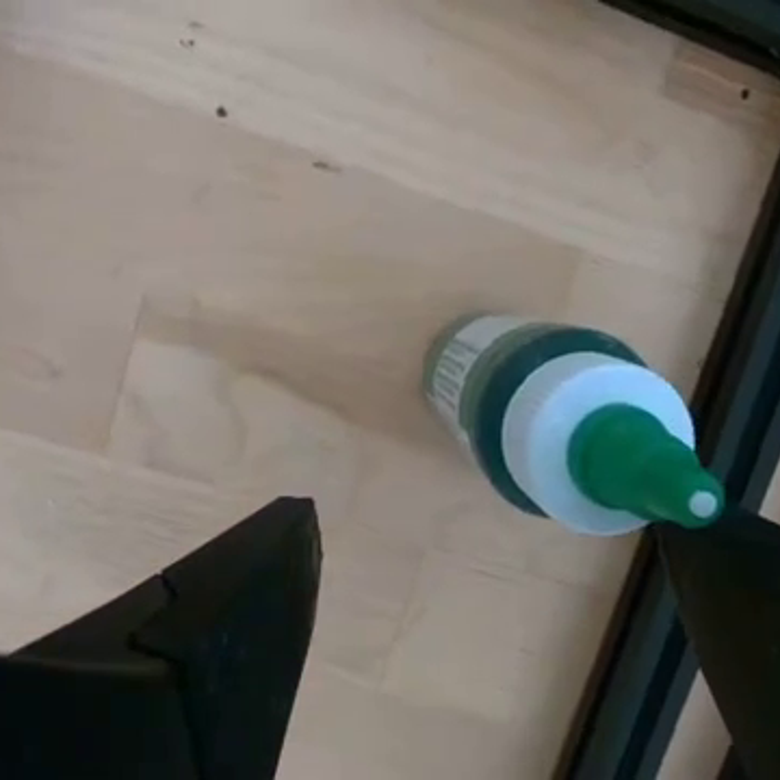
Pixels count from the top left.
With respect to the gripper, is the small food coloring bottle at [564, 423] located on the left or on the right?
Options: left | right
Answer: right
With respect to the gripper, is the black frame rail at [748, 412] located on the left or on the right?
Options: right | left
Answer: right
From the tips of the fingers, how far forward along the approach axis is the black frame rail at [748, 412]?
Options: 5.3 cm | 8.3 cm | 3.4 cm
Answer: 8.3 cm
